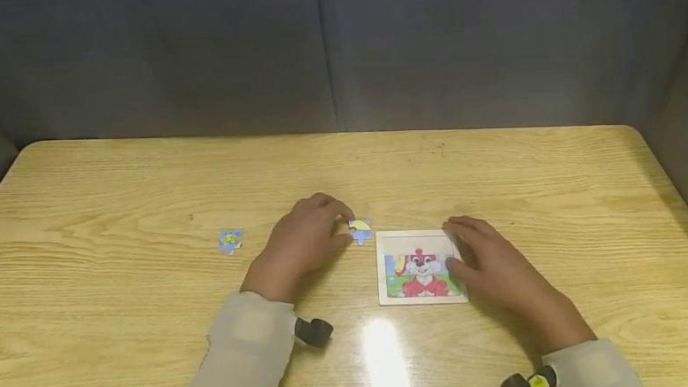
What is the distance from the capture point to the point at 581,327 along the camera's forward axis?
1.517 feet

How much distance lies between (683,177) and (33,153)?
950mm

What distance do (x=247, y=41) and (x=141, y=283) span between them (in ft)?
1.17

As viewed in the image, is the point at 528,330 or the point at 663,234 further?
the point at 663,234

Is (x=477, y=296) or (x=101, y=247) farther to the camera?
(x=101, y=247)

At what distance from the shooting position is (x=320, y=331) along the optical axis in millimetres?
508

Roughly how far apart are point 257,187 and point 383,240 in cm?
20.5

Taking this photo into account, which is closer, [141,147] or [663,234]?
[663,234]

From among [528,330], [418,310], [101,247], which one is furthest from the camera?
[101,247]

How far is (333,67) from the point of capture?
614 mm

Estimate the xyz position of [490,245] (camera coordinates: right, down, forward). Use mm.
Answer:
(174, 67, 522)

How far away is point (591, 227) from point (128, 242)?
62.1 centimetres

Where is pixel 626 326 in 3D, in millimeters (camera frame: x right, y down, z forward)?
(332, 171, 517)

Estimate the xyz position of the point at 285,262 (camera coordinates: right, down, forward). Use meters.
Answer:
(-0.061, 0.080, 0.488)

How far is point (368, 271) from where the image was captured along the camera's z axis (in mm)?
570

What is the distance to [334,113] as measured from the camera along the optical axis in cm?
68.5

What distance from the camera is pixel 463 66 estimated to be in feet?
2.02

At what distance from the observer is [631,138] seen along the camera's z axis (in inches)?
27.12

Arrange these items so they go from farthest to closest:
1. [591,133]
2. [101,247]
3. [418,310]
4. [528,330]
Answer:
1. [591,133]
2. [101,247]
3. [418,310]
4. [528,330]

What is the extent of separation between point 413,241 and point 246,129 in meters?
0.32

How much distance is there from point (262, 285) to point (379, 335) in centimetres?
15.1

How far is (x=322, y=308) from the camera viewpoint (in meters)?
0.54

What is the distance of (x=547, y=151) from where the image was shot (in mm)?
685
